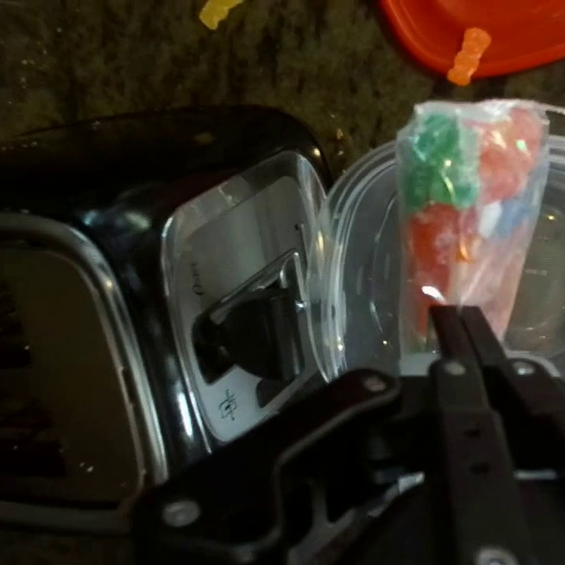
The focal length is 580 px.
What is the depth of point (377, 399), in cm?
11.5
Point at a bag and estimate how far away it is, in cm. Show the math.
Position in the image: (468, 197)
Edge pixels: (427, 307), (495, 100)
Apparent span = sqrt((495 - 427)**2 + (307 - 100)**2) = 218 px
Physical span ~ 6.4 cm
Distance from the camera = focal length * physical span / apparent span = 580 * 6.4 / 218 = 17.0 cm
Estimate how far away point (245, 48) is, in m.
0.334
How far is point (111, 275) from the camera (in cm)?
19.2
